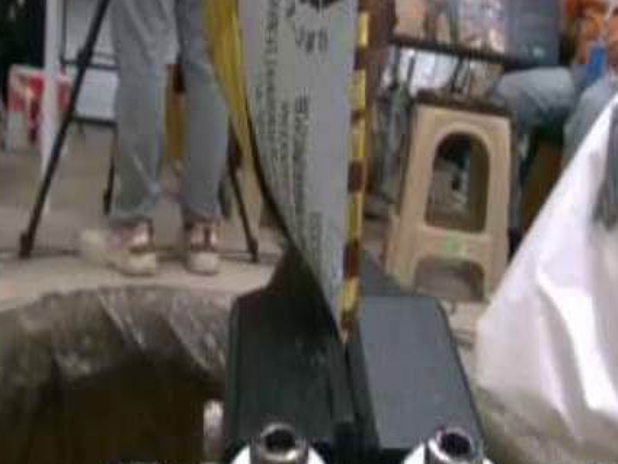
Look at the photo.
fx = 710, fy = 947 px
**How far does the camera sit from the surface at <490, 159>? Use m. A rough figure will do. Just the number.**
2.0

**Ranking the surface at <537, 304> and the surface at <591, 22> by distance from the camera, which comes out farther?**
surface at <591, 22>

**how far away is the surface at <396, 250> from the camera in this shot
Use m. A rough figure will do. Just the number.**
2.0

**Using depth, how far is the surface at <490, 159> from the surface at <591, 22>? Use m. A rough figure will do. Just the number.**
0.6

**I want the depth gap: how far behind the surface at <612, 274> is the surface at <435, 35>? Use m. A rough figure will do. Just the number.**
1.3

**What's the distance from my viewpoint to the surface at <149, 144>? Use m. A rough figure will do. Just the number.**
1.7

